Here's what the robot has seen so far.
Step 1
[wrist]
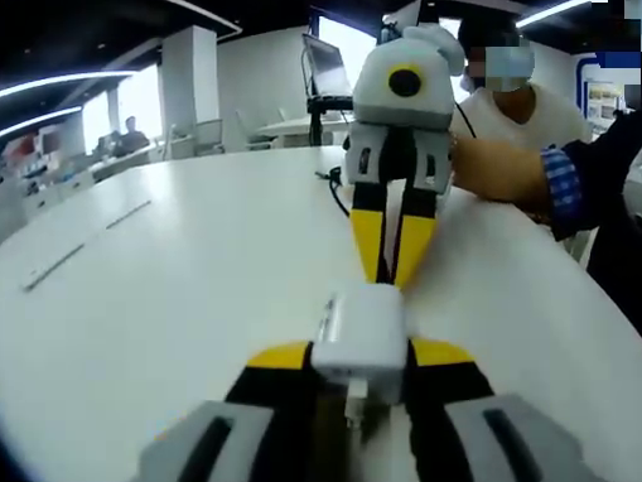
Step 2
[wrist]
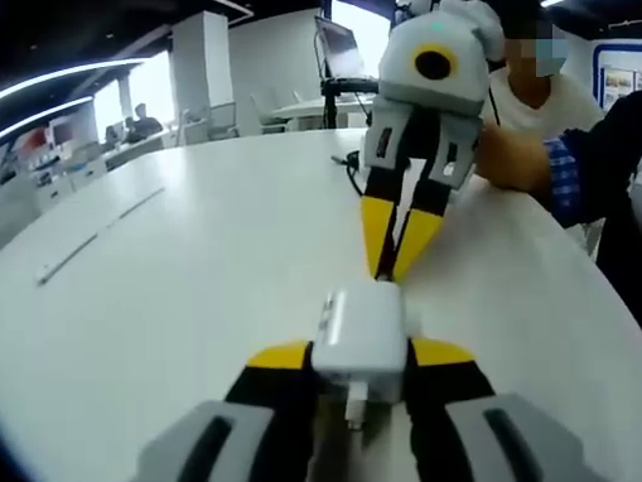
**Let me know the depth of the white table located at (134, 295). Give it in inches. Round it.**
around 7 inches

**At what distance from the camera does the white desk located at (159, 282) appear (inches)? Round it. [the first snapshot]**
around 8 inches

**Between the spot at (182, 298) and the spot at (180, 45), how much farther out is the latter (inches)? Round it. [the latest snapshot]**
around 122 inches

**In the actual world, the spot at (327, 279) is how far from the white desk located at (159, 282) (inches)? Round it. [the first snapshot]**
around 6 inches

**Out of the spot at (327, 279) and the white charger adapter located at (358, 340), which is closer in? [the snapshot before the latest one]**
the white charger adapter located at (358, 340)

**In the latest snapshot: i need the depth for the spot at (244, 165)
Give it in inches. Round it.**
around 19 inches

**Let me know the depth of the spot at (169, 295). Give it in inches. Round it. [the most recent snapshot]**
around 7 inches

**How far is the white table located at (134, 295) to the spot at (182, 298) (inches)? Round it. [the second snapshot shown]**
around 2 inches

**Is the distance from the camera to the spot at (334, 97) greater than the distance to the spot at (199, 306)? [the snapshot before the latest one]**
yes

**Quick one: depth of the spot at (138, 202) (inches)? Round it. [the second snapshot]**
around 15 inches

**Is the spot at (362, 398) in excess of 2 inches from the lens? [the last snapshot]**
yes

